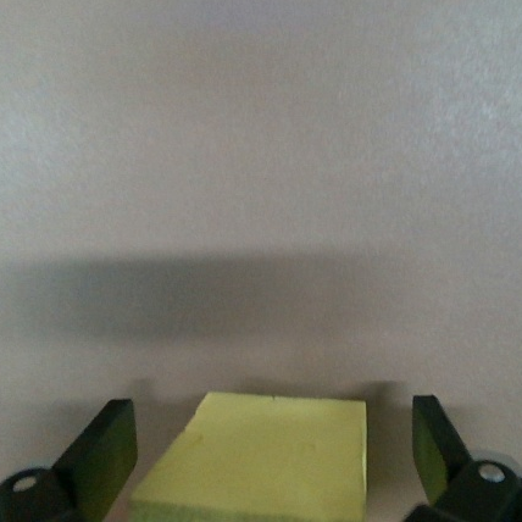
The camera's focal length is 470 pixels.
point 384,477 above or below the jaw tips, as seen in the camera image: Below
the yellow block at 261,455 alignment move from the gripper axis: Left: 2 mm, down: 0 mm
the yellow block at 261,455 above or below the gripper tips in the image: Below
